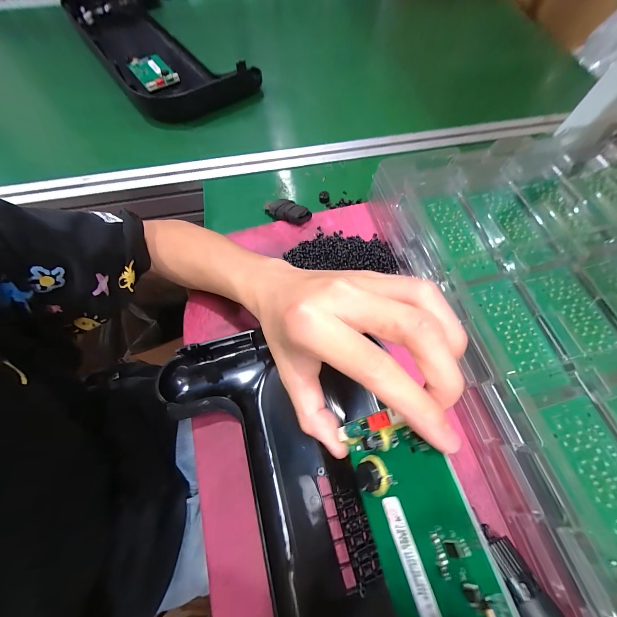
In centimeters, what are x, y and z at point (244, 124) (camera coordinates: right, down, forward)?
(-10.8, -31.1, 45.3)

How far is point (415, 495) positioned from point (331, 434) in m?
0.049

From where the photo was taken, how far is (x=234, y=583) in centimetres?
21.0

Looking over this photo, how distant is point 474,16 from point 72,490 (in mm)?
1354

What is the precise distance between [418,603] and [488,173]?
390mm

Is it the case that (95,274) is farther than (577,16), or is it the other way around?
(577,16)

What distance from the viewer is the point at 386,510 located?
0.444 ft

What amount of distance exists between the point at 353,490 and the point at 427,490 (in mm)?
132

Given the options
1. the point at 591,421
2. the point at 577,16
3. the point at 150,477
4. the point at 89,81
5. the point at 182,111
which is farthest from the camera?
the point at 89,81

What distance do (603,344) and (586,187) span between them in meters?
0.207

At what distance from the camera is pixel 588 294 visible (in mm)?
266

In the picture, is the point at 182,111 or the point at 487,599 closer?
the point at 487,599

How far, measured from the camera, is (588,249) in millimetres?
286

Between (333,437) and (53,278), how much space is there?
0.272 metres

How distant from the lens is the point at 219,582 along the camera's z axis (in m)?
0.210

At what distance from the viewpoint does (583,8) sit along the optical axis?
2.148ft

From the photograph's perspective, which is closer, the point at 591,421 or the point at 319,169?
the point at 591,421

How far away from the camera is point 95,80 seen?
911mm

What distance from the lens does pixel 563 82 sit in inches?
27.86

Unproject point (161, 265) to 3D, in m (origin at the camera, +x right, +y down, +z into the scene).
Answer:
(-0.160, -0.047, 0.292)

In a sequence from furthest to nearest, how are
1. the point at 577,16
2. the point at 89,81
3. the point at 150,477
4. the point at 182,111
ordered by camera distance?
the point at 89,81 > the point at 577,16 > the point at 182,111 > the point at 150,477

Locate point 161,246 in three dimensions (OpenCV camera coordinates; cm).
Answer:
(-15.6, -6.5, 28.5)

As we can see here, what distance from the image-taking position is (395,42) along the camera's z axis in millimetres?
827
